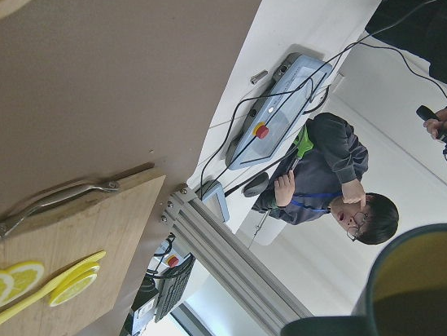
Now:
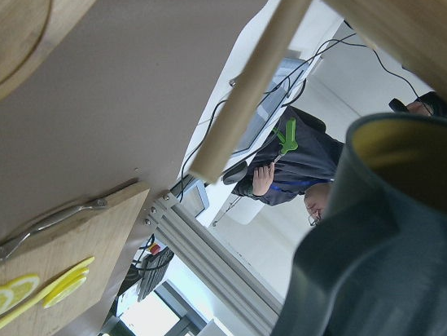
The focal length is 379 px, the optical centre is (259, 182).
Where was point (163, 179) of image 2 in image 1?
[180, 169]
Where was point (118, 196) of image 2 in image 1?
[131, 180]
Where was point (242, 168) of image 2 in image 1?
[263, 179]
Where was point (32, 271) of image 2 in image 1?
[35, 258]
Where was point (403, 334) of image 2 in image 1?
out of view
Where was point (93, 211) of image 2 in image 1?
[103, 193]
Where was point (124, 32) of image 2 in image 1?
out of view
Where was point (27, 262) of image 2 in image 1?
[29, 244]
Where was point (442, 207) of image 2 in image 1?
out of view
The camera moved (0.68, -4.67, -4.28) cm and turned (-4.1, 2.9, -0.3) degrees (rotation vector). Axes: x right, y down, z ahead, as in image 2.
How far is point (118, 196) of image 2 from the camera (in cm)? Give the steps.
Match in image 1: (131, 180)
Lens distortion: small
Corrected for the turn = (131, 180) rotated by (4.1, -2.9, 0.3) degrees = (109, 152)
Shift in y = 152 - 196 = -44 px
Pixels from centre = 152 - 182 = -30 px
Depth = (focal length × move down - pixels from centre × move ahead) / shift = (379 × (-4.67) - (-30) × (-4.28)) / (-44) = (-1769.93 - 128.4) / (-44) = -1898.33 / (-44) = 43.1 cm
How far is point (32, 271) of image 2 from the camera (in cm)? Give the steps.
Match in image 1: (35, 258)
Lens distortion: small
Corrected for the turn = (35, 258) rotated by (4.1, -2.9, 0.3) degrees = (11, 231)
Shift in y = 231 - 271 = -40 px
Pixels from centre = 231 - 182 = 49 px
Depth = (focal length × move down - pixels from centre × move ahead) / shift = (379 × (-4.67) - 49 × (-4.28)) / (-40) = (-1769.93 - (-209.72)) / (-40) = -1560.21 / (-40) = 39.0 cm
